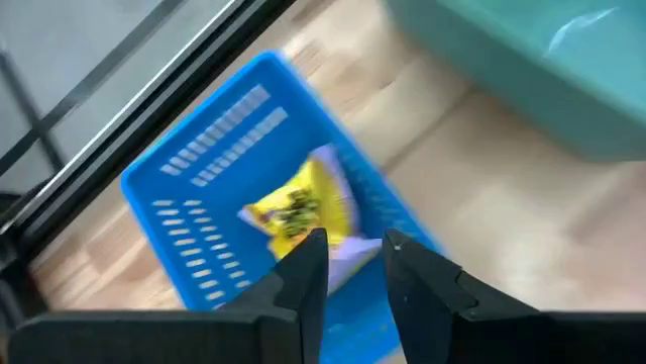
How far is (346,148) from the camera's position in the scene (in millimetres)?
160

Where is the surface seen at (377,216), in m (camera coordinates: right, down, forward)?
(0.030, 0.019, 0.193)

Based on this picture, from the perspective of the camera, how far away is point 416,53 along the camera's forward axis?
0.211 meters

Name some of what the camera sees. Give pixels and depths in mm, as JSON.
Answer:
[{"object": "blue bin", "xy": [192, 182], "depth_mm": 211}, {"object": "yellow packet", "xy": [294, 214], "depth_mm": 185}]

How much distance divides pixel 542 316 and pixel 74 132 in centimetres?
165.1

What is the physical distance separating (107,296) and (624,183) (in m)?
0.335

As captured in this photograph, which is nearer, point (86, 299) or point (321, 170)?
point (321, 170)

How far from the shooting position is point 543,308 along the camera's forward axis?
17.4cm

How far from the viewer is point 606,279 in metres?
0.170

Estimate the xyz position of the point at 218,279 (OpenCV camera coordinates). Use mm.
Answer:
(-61, 54, 186)

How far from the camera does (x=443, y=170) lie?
7.73 inches

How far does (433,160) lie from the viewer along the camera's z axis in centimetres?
19.9

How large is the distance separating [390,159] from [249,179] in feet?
0.308

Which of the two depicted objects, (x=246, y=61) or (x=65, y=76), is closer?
(x=246, y=61)

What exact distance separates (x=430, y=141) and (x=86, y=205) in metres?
0.257

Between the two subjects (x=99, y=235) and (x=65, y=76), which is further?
(x=65, y=76)

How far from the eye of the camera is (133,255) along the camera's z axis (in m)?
0.235

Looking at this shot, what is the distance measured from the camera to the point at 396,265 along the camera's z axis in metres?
0.090
